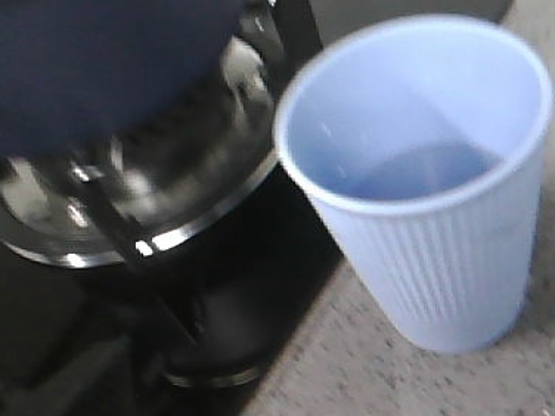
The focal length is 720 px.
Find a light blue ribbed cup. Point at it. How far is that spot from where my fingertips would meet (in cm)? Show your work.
Where the fingertips would meet: at (370, 388), depth ≈ 11.7 cm
Light blue ribbed cup: at (411, 130), depth ≈ 26.1 cm
Forward = object depth − fingertip depth = 26.1 − 11.7 = 14.4 cm
Right of the fingertips ≈ 1.6 cm
Down from the fingertips ≈ -5.4 cm
Straight-line distance = √(forward² + right² + down²) = √(14.4² + 1.6² + (-5.4)²) = 15.5 cm
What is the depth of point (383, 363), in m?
0.280
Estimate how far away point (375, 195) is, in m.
0.268
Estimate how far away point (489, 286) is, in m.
0.232
